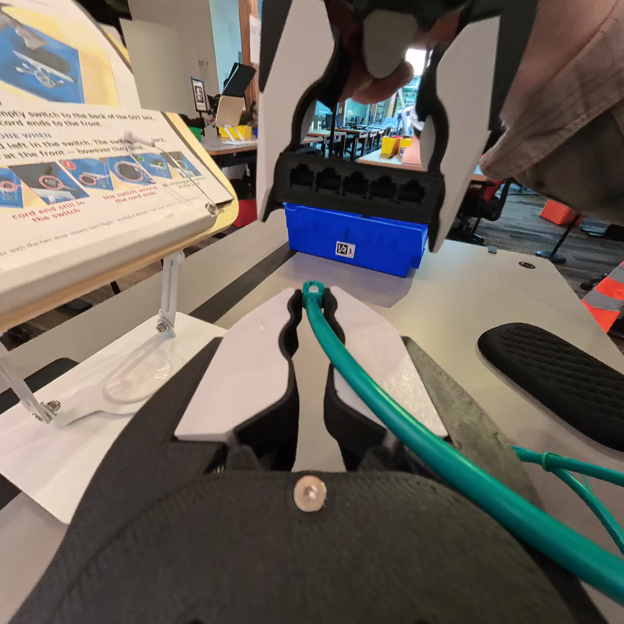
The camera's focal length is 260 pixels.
Pick the nearer of the grey table at 473,304 and pixel 243,75. Answer: grey table at 473,304
Pick the nearer of the blue bin at 354,240 and the white stand at 170,289. Answer: white stand
Pick the nearer of the plug at 313,291 and pixel 457,393. Answer: pixel 457,393
Pick the nearer of pixel 567,312 and pixel 238,106. Answer: pixel 567,312
Pick the nearer of pixel 449,210 and pixel 511,324. Answer: pixel 449,210
